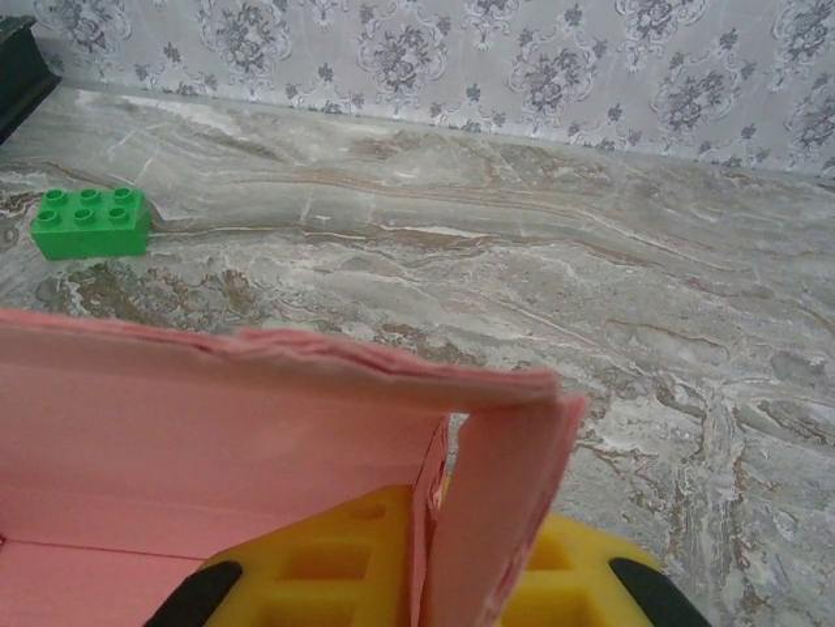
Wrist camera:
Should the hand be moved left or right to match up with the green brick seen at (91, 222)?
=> The answer is left.
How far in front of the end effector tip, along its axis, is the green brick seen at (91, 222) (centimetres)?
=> Roughly 18.4 cm ahead of the tips.
